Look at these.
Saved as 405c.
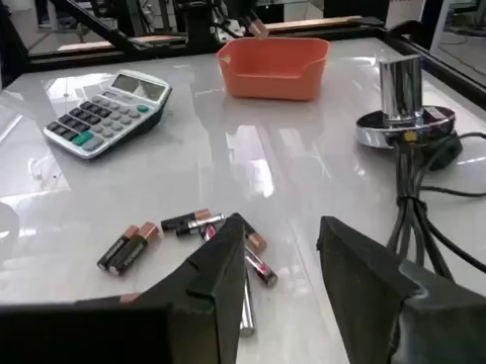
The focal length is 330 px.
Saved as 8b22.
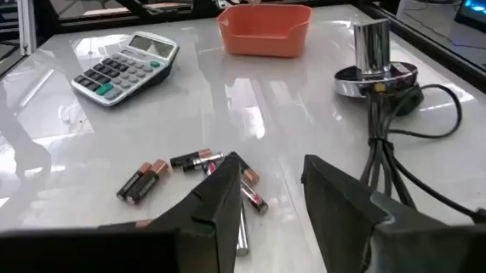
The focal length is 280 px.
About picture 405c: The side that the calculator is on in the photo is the left.
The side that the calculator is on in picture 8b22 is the left.
